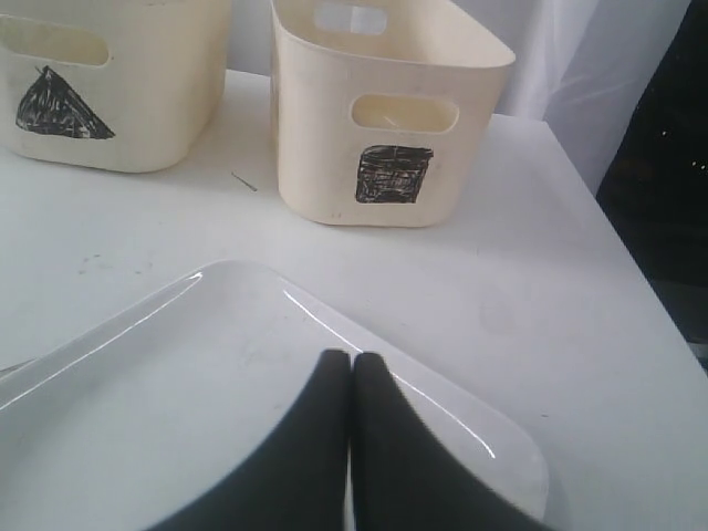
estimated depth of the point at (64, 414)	10.5 inches.
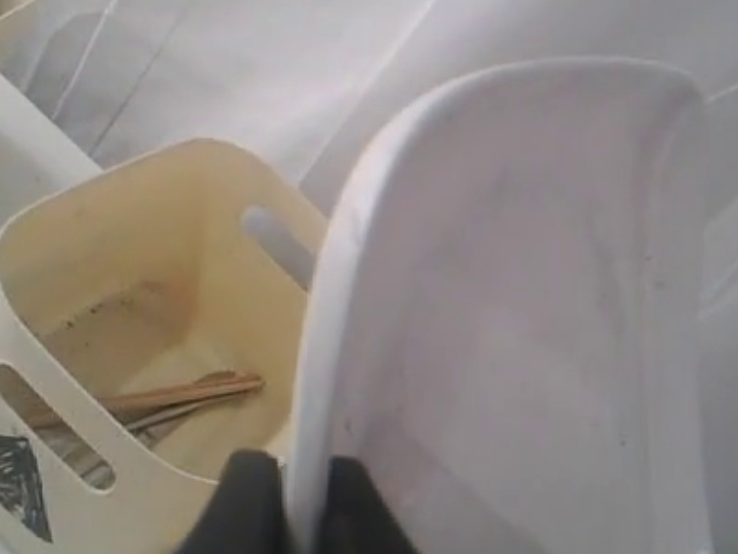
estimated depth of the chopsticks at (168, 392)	24.5 inches.
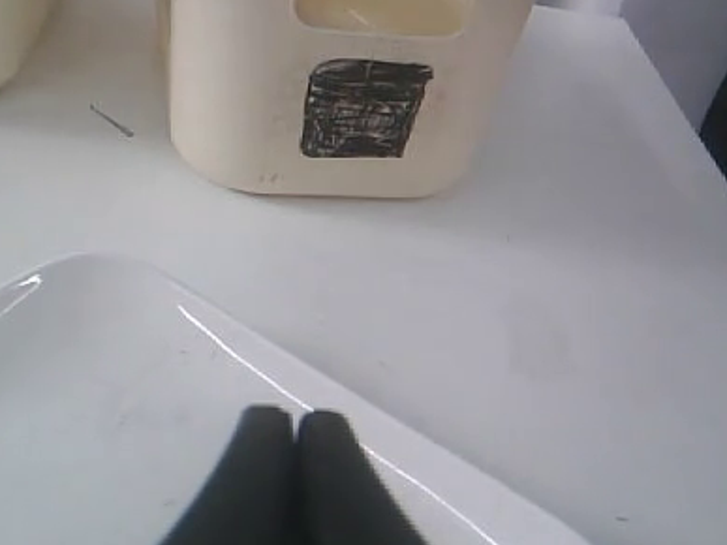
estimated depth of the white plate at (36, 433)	11.6 inches.
